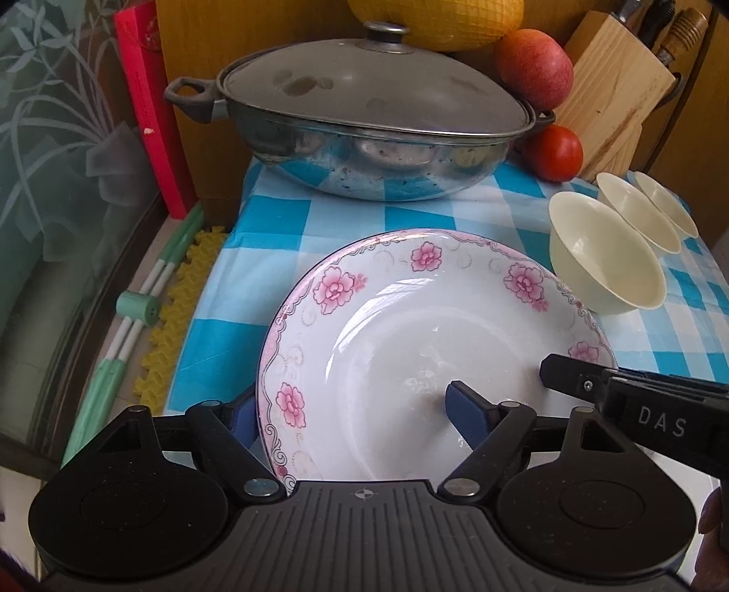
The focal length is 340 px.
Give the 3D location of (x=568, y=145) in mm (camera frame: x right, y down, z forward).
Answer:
(206, -165, 271)

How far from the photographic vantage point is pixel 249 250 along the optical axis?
21.1 centimetres

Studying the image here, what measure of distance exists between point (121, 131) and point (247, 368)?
1.897 ft

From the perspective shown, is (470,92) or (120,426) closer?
(120,426)

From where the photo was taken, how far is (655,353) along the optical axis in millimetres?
199

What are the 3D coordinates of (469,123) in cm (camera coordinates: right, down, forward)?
(6.3, -11.2, 17.8)

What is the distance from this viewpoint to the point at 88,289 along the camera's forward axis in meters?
0.446

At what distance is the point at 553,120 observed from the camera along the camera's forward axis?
0.262 metres

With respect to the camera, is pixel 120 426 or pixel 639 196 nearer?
pixel 120 426

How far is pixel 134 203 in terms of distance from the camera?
0.532m

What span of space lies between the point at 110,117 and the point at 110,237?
219 millimetres

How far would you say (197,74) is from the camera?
342 mm

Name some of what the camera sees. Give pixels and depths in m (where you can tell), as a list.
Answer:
- glass panel (55, 182)
- wooden knife block (611, 91): 0.240 m
- lidded steel pot (365, 132): 0.166 m
- flowered plate (410, 346): 0.169 m

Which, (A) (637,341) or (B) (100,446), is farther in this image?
(A) (637,341)

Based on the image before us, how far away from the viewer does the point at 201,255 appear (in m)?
0.583

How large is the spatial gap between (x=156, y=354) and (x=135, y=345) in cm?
5.6

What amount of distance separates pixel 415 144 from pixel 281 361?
0.442 ft

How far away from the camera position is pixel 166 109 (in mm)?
457
